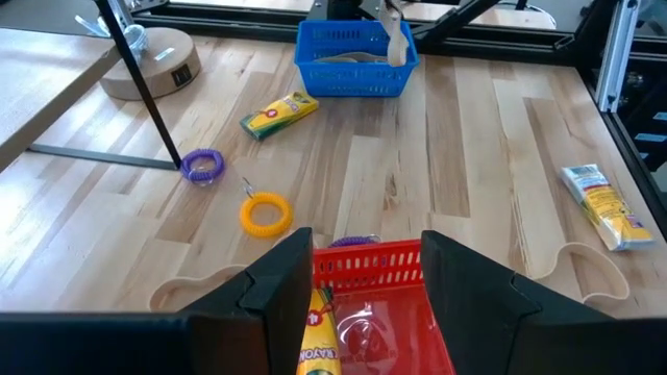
**Question:** Sideways adjustment for the yellow crayon packet at (x=263, y=123)?
**Answer:** Left 9.8 centimeters.

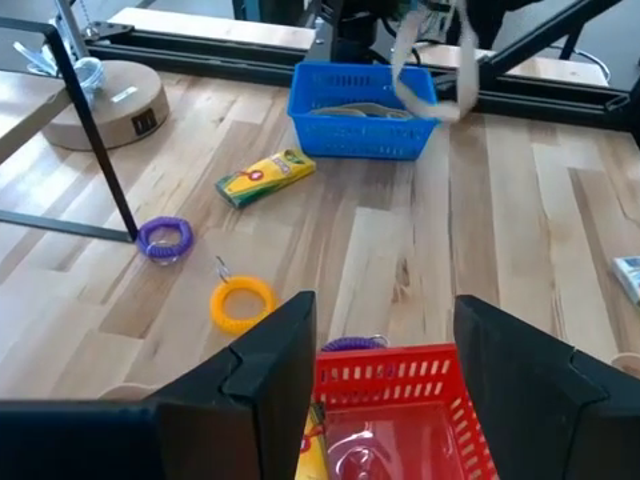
**Question:** Sideways adjustment for the red basket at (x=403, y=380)?
**Answer:** Right 2.6 centimeters.

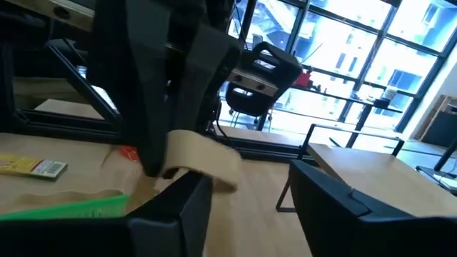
**Question:** Sideways adjustment for the green basket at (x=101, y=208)?
**Answer:** Left 17.2 centimeters.

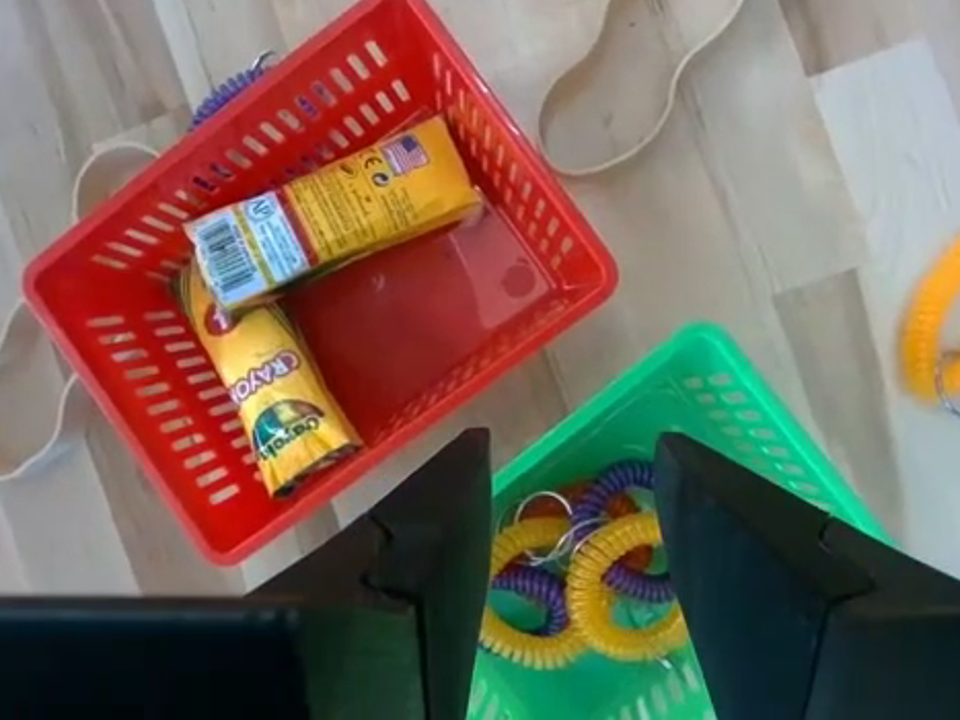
**Question:** Sideways adjustment for the small packet at (x=297, y=428)?
**Answer:** Left 7.9 centimeters.

